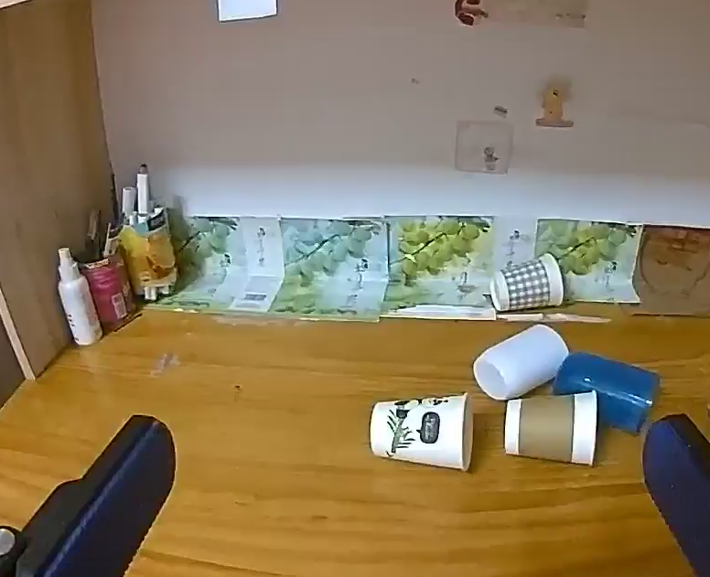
### Need to know if pixel <601, 560> is further from the camera than pixel <349, 224>.
[a] No
[b] Yes
a

### Depth-wise, pixel <497, 133> or pixel <48, 429>: which comes first?
[a] pixel <48, 429>
[b] pixel <497, 133>
a

### Distance of pixel <48, 429> relative to pixel <497, 133>?
[a] 0.645m
[b] 0.459m
[c] 0.905m
a

